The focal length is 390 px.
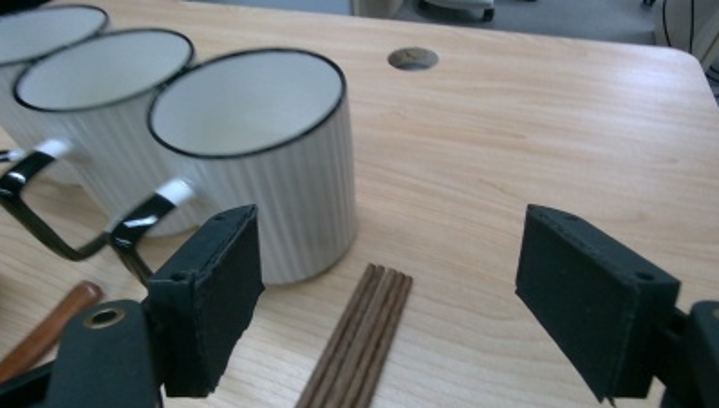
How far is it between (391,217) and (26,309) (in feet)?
0.695

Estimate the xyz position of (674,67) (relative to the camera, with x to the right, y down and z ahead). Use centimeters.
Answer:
(28.2, -12.2, 35.1)

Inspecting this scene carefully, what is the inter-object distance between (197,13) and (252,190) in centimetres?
45.2

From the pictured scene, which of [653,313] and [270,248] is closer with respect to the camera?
[653,313]

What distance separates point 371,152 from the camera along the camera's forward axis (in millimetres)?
290

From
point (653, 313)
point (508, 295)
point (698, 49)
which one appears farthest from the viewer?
point (698, 49)

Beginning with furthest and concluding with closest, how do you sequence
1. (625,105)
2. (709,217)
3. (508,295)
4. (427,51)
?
1. (427,51)
2. (625,105)
3. (709,217)
4. (508,295)

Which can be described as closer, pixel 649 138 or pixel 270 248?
pixel 270 248

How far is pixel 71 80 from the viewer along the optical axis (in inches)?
8.59

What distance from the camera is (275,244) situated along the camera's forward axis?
0.603ft

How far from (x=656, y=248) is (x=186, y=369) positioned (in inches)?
9.82

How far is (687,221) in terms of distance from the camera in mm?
232

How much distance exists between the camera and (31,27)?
0.263m

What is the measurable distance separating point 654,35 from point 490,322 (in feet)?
6.487

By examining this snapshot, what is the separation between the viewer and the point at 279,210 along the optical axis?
16.8 centimetres

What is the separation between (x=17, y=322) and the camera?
20.8 centimetres

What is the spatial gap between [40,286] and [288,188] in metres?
0.175

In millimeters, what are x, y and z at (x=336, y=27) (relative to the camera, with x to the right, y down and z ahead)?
(-26, -201, 446)

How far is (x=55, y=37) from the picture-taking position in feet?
0.890

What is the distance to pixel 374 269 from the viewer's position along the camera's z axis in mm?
216

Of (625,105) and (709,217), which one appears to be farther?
(625,105)

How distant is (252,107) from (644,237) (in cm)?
23.5

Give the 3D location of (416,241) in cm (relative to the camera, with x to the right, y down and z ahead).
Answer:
(3.3, 2.2, 23.2)
